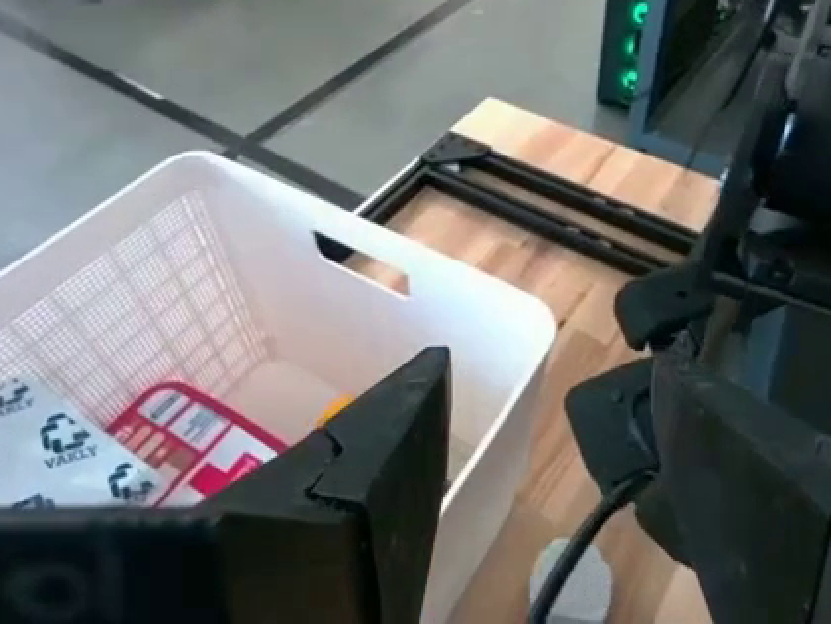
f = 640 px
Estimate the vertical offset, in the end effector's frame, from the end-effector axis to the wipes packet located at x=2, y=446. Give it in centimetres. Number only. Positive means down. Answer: +15
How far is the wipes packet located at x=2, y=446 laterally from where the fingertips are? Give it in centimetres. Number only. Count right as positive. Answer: -28
